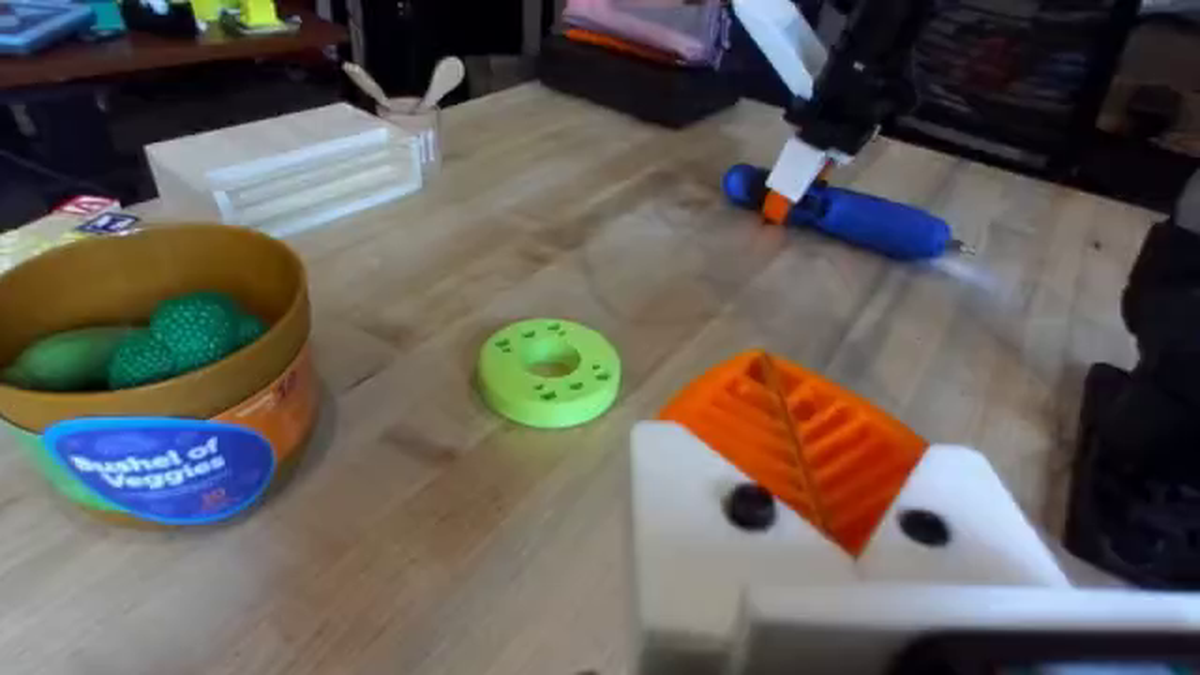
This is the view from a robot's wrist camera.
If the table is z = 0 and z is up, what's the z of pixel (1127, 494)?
Approximately 19 millimetres

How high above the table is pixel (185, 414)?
Approximately 82 millimetres

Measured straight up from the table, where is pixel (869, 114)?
Approximately 122 millimetres

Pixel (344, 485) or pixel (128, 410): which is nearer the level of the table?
Pixel (344, 485)

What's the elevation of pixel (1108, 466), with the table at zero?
Approximately 18 millimetres

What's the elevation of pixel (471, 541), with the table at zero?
Approximately 0 millimetres

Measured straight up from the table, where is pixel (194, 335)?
Approximately 101 millimetres

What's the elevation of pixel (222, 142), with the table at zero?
Approximately 52 millimetres

